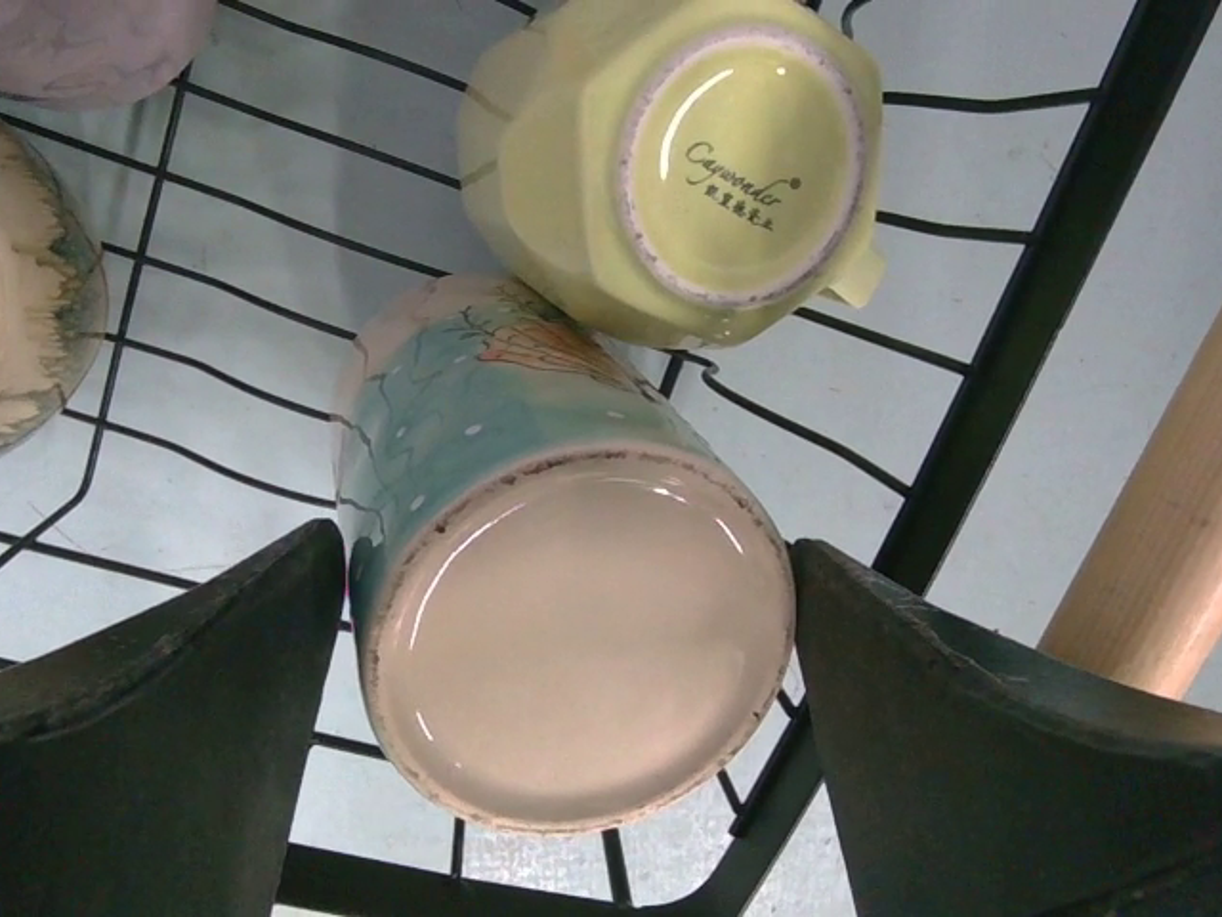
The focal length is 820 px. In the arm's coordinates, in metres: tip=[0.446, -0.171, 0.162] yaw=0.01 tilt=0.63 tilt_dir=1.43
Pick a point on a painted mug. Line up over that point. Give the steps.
Painted mug: at (569, 574)
Where the gripper would land: (562, 559)
Offset right in the picture ~ -0.001 m
Offset up in the picture ~ 0.007 m
Picture right, in the arm's axes = (cos(yaw), sin(yaw)) = (cos(0.01), sin(0.01)) = (1.000, 0.010)
Picture up, in the arm's axes = (-sin(yaw), cos(yaw)) = (-0.010, 1.000)
Move = offset right * picture right + offset up * picture up = -0.001 * (1.000, 0.010) + 0.007 * (-0.010, 1.000) = (-0.001, 0.007) m
Goal = tip + move = (0.446, -0.171) + (-0.001, 0.007) = (0.445, -0.164) m
Distance to move = sqrt((-0.001)**2 + 0.007**2) = 0.007 m
Lined up to begin with (within 0.02 m)? 0.007 < 0.02, so yes
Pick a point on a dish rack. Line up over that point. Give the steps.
Dish rack: at (98, 444)
Where the gripper would land: (562, 559)
Offset right in the picture ~ -0.143 m
Offset up in the picture ~ -0.009 m (measured parallel to the ground, though from here the point appears above the landing spot)
Picture right, in the arm's axes = (cos(yaw), sin(yaw)) = (cos(0.01), sin(0.01)) = (1.000, 0.010)
Picture up, in the arm's axes = (-sin(yaw), cos(yaw)) = (-0.010, 1.000)
Move = offset right * picture right + offset up * picture up = -0.143 * (1.000, 0.010) + (-0.009) * (-0.010, 1.000) = (-0.143, -0.010) m
Goal = tip + move = (0.446, -0.171) + (-0.143, -0.010) = (0.303, -0.181) m
Distance to move = sqrt((-0.143)**2 + (-0.010)**2) = 0.143 m
Lined up to begin with (within 0.02 m)? 0.143 >= 0.02, so no
